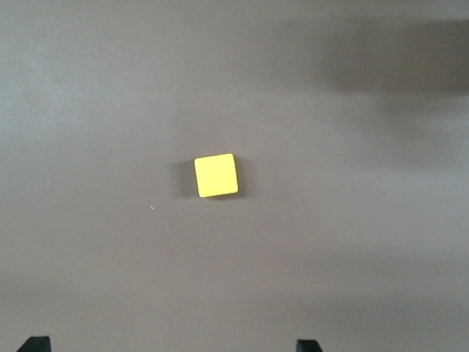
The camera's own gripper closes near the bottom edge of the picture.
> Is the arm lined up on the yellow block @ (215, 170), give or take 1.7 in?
No.
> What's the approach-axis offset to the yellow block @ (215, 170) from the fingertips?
37.1 cm.
